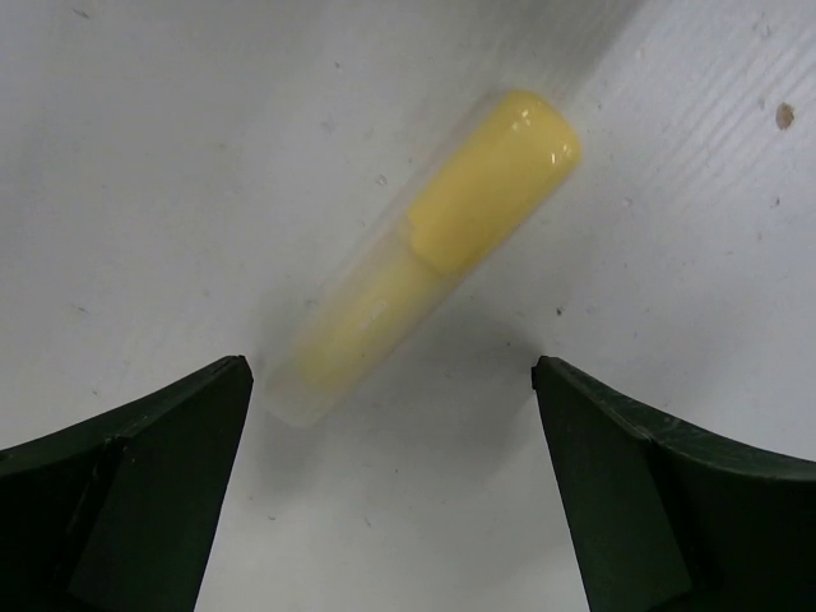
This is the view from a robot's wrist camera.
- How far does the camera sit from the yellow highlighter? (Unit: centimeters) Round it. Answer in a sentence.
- The camera's distance to the yellow highlighter comes out to 11 centimetres.
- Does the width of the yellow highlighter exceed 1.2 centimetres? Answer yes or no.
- Yes
